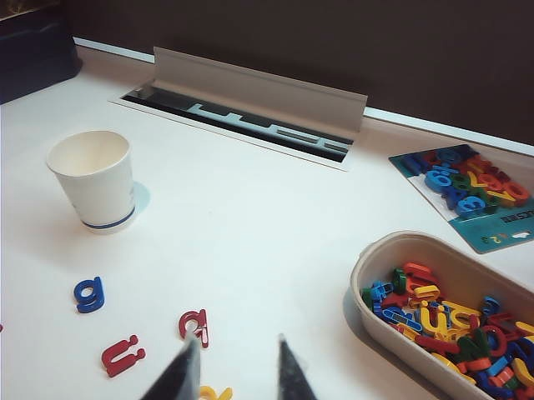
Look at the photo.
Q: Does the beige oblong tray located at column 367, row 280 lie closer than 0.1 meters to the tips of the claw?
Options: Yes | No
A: No
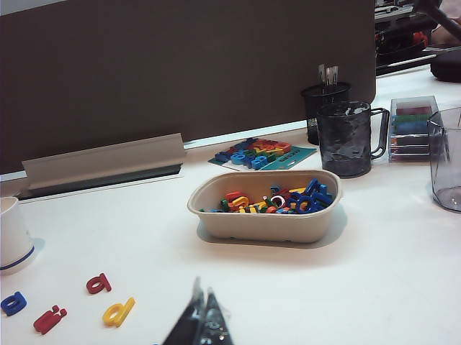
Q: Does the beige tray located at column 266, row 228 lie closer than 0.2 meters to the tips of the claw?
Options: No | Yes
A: No
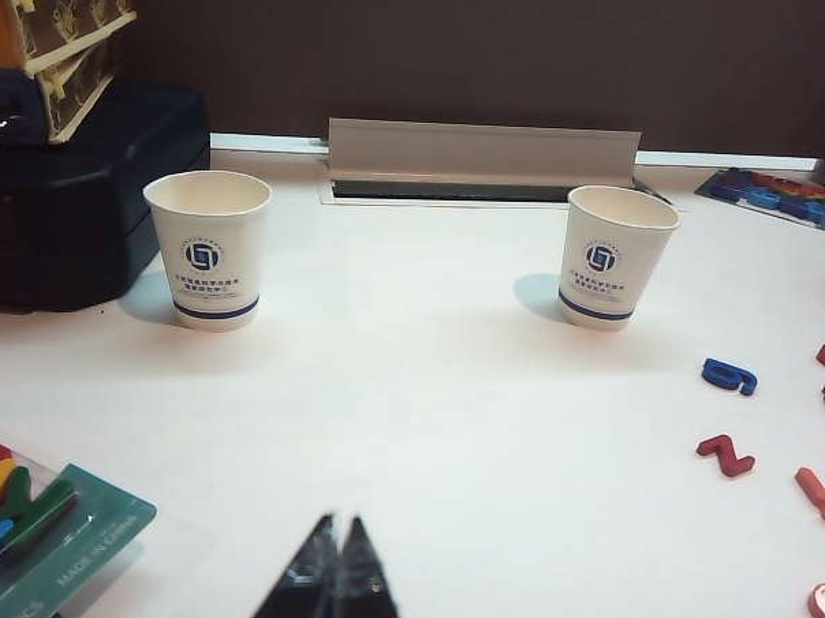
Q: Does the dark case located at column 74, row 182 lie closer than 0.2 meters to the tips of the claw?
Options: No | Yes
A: No
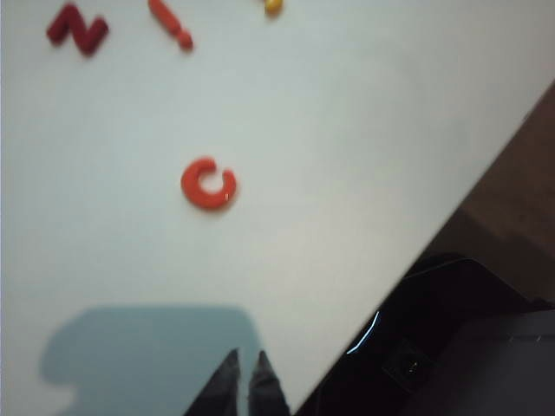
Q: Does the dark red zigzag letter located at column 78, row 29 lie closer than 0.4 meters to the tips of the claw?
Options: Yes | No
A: Yes
